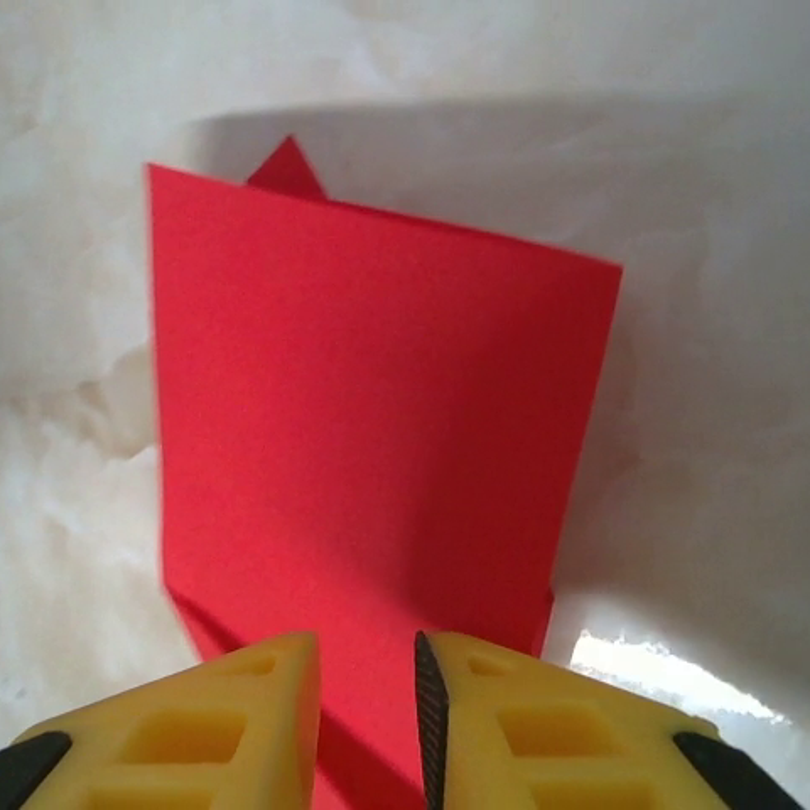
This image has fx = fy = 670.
Input: Do you know how far the fingertips are from the red paper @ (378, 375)? [mm] Tell me briefly.
Output: Roughly 44 millimetres.
